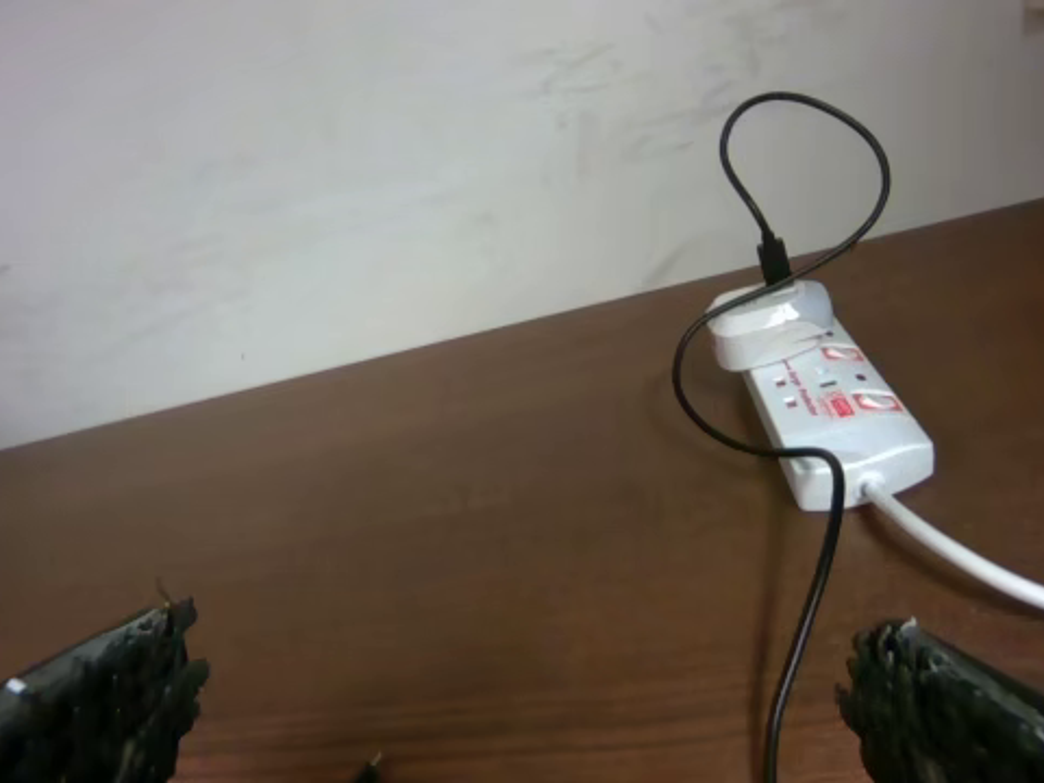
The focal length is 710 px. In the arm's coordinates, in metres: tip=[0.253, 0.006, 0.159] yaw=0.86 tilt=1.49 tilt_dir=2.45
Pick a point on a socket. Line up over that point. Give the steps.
Socket: at (831, 396)
Spot straight below the gripper: below the image
Gap right in the image ≈ 0.121 m
Gap up in the image ≈ 0.257 m
Image right, in the arm's axes = (cos(yaw), sin(yaw)) = (cos(0.86), sin(0.86)) = (0.652, 0.758)
Image up, in the arm's axes = (-sin(yaw), cos(yaw)) = (-0.758, 0.652)
Move = gap right · image right + gap up · image up = 0.121 · (0.652, 0.758) + 0.257 · (-0.758, 0.652) = (-0.116, 0.259) m
New position = tip + move = (0.253, 0.006) + (-0.116, 0.259) = (0.137, 0.265) m
Distance to move = √((-0.116)² + 0.259²) = 0.284 m
Lined up already (within 0.02 m)? 0.284 ≥ 0.02, so no
